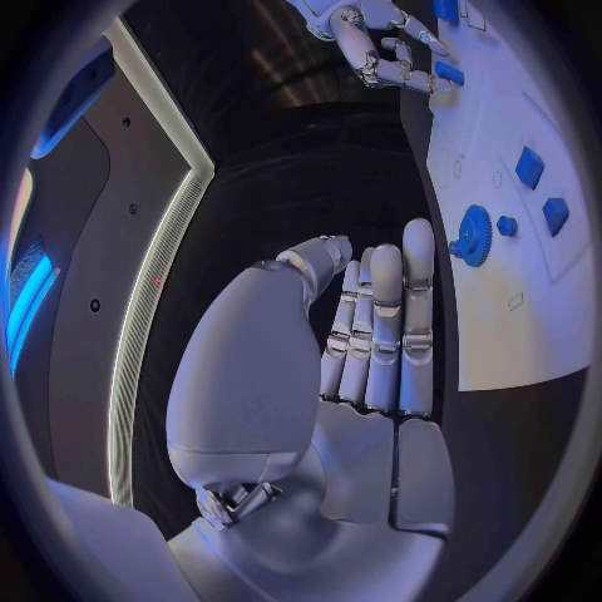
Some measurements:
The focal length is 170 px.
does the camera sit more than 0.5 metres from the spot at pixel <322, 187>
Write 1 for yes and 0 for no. 1
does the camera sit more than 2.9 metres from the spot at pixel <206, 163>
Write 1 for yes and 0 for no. 0
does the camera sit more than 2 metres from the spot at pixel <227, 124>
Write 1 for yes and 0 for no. 0
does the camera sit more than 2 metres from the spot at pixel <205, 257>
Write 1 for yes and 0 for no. 0
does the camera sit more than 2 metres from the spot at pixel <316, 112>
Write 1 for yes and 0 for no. 0
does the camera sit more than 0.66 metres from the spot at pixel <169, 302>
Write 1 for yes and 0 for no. 1
